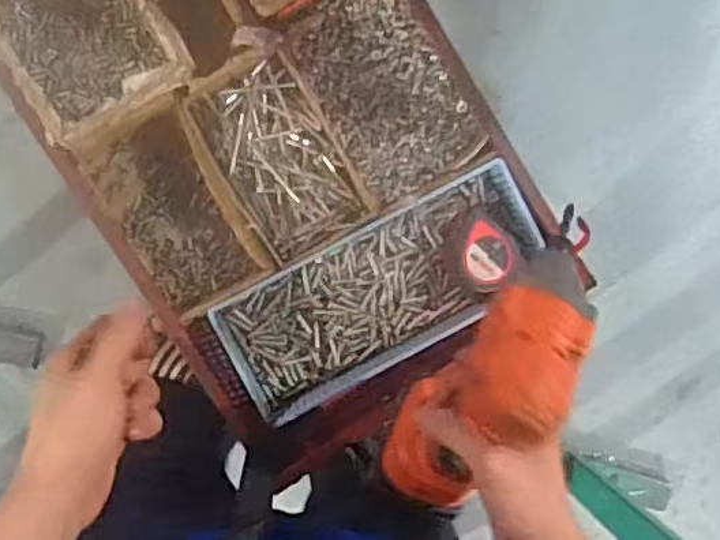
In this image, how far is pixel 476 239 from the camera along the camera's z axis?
71.6cm

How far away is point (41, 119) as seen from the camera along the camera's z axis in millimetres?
660

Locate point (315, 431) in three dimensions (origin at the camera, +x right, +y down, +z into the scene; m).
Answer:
(-0.042, 0.154, 0.742)

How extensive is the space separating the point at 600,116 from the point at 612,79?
0.234ft

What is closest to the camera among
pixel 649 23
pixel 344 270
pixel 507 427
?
pixel 507 427

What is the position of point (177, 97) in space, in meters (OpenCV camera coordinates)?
(-0.158, -0.150, 0.678)

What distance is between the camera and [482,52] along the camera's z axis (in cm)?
139.9

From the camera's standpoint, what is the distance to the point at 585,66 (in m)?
1.46

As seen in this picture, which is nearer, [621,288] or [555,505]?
[555,505]

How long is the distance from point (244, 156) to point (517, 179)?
0.821 ft

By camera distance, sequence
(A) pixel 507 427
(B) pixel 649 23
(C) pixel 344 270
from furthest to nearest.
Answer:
(B) pixel 649 23 → (C) pixel 344 270 → (A) pixel 507 427

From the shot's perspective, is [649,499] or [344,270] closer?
[344,270]

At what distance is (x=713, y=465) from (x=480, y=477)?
4.004ft

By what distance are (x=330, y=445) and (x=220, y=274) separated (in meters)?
0.19

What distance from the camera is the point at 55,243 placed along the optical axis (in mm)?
1304

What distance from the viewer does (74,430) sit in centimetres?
45.1

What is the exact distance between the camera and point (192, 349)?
2.235 ft

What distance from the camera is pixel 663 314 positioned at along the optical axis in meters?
1.49

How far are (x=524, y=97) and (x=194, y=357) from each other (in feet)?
3.37

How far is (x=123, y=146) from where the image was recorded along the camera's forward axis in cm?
72.2

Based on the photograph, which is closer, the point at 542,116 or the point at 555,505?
the point at 555,505

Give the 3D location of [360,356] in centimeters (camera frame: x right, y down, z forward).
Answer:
(0.1, 8.2, 74.1)

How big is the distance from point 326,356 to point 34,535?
0.35 metres
